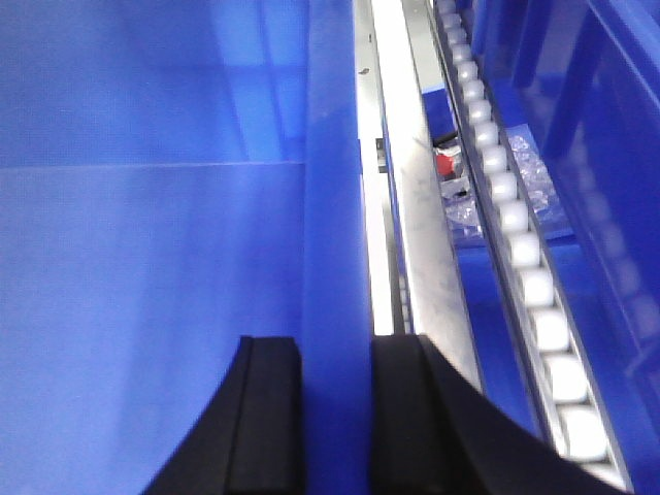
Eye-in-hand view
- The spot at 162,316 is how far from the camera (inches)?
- 11 in
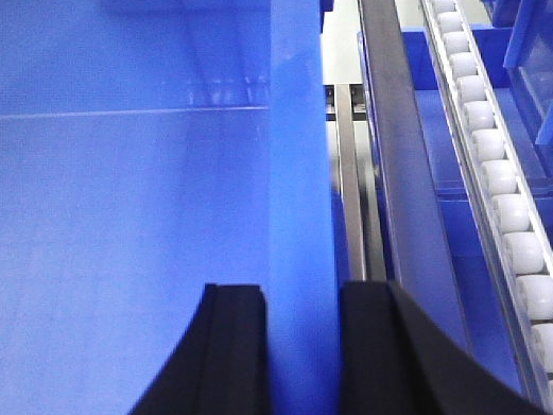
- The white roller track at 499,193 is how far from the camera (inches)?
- 16 in
